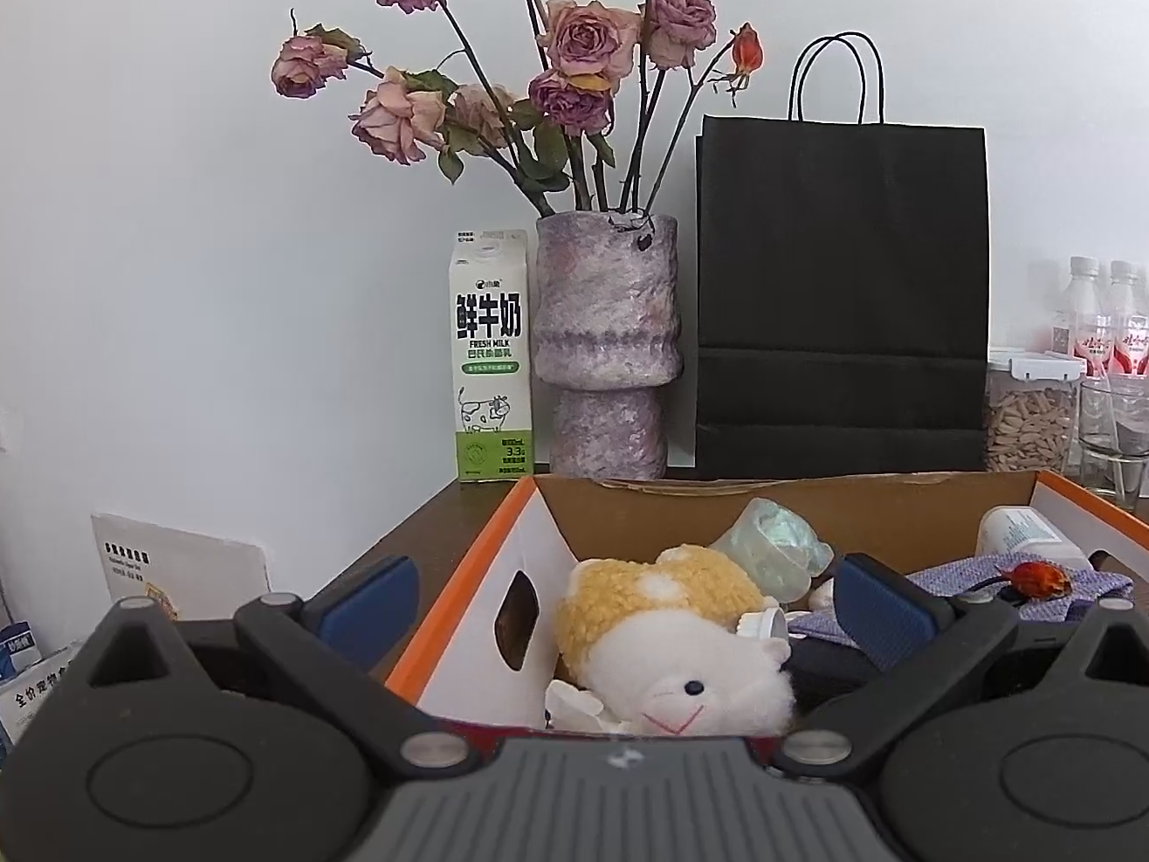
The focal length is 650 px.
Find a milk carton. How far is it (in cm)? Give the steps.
Pixel: (491, 356)
Endpoints: (488, 230), (493, 480)
Apparent span = √((493 − 488)² + (480 − 230)²) = 250 px
Actual span ≈ 23.2 cm
Distance from the camera = focal length × actual span ÷ apparent span = 650 × 23.2 ÷ 250 = 60.3 cm
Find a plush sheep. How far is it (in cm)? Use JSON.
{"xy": [677, 644], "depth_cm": 23.1}
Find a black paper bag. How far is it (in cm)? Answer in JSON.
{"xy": [843, 286], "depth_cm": 51.9}
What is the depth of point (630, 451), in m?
0.572
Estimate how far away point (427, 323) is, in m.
0.684
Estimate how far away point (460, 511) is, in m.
0.528
